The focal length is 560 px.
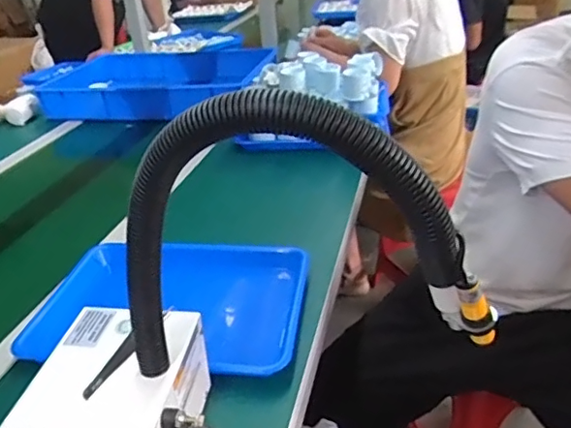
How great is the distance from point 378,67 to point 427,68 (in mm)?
267

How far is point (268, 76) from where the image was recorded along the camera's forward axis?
1.26 meters

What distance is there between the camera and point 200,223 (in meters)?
0.97

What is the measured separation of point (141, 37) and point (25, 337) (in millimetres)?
1501

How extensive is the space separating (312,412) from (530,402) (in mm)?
326

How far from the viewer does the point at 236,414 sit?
0.58 m

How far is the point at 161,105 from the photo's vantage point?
1.44m

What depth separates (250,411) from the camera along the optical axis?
0.58 m

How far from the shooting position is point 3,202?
1.61m

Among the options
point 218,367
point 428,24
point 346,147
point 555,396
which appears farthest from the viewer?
point 428,24

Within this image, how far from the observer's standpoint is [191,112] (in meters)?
0.36

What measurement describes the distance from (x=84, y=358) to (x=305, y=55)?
930 millimetres

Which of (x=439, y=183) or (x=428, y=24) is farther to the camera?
(x=439, y=183)

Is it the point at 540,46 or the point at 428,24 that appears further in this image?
the point at 428,24

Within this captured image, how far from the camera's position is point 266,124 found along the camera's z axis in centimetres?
34.2

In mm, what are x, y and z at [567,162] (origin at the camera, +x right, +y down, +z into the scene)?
(318, -58, 633)

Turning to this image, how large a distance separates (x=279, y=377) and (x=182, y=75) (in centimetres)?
136.2

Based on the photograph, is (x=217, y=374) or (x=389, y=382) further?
(x=389, y=382)

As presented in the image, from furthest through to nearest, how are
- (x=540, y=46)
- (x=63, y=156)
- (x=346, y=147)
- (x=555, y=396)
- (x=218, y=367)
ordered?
(x=63, y=156), (x=555, y=396), (x=540, y=46), (x=218, y=367), (x=346, y=147)

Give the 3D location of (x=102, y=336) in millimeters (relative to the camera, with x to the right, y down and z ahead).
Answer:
(-178, 119, 535)

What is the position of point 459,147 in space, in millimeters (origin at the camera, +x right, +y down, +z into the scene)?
(490, -187, 1572)

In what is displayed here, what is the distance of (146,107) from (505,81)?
3.274 feet

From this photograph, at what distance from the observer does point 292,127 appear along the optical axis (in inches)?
13.32
